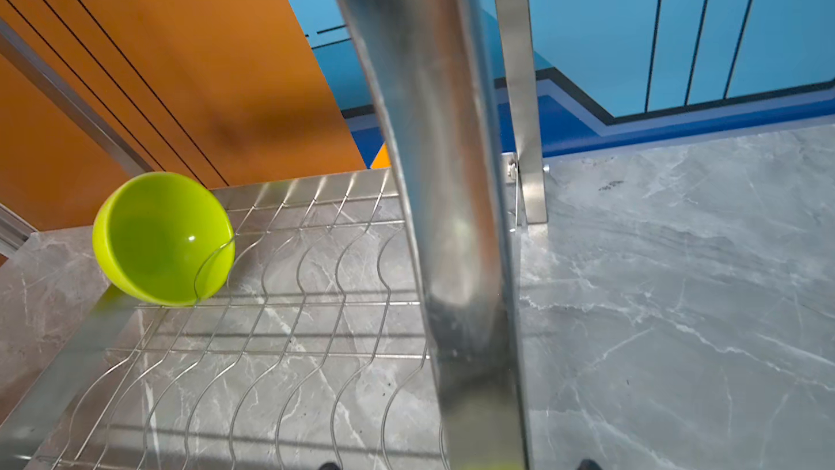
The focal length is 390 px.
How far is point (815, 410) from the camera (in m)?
0.229
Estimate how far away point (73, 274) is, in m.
0.512
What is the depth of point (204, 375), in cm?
35.6
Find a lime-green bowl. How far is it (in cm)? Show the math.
Pixel: (164, 249)
Opposite edges: (140, 298), (189, 179)
Apparent size = sqrt((189 - 140)**2 + (298 - 179)**2) = 129 px
Real size ~ 11.0 cm
Depth = focal length * real size / apparent size = 390 * 11.0 / 129 = 33.3 cm
